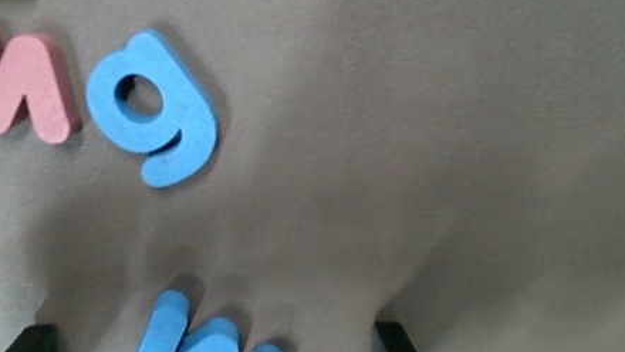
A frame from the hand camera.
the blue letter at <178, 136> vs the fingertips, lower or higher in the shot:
Higher.
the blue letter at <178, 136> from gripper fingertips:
7 centimeters.
